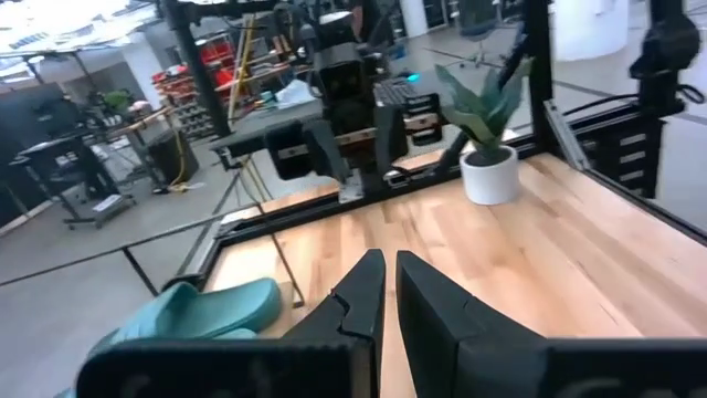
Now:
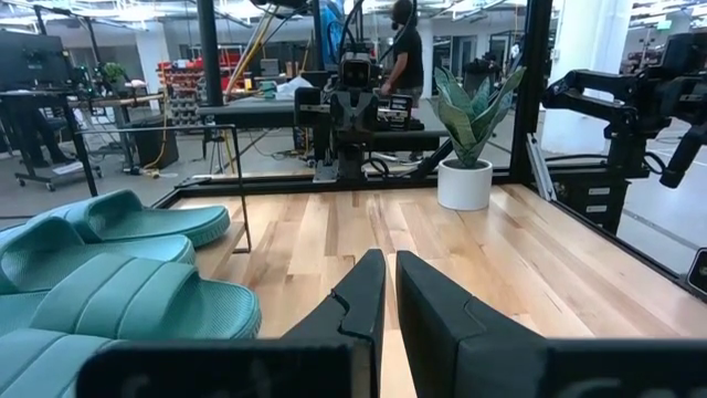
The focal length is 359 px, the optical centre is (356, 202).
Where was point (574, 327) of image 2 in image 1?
hidden
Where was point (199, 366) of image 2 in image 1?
on the gripper
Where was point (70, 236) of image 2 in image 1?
hidden
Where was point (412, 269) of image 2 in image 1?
on the gripper
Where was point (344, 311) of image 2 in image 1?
on the gripper
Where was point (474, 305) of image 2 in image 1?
on the gripper
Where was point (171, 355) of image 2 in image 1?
on the gripper
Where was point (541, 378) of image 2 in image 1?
on the gripper
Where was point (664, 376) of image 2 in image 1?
on the gripper
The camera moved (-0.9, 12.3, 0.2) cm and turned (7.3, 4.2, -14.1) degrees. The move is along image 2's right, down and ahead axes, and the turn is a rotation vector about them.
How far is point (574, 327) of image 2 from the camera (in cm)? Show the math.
In image 1: hidden, so can't triangulate
Depth by eye ~ 34.8 cm
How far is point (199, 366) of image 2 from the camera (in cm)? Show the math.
In image 1: it moves with the camera, so can't triangulate
Depth by eye ~ 3.5 cm
